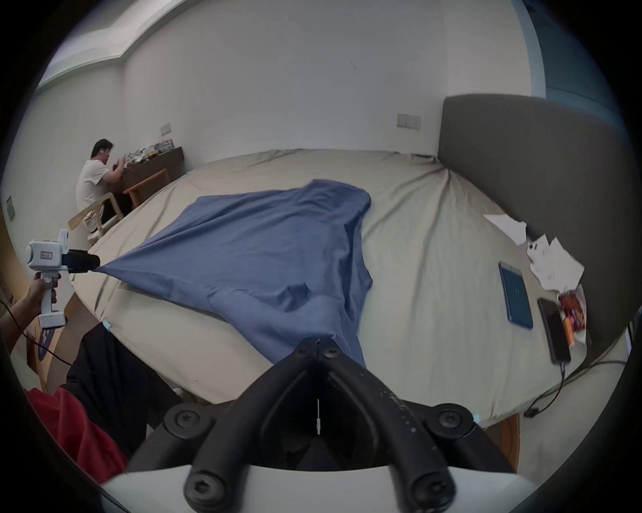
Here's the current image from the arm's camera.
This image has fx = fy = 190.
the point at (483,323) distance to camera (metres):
0.221
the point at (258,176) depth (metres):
0.818
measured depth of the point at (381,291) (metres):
0.293
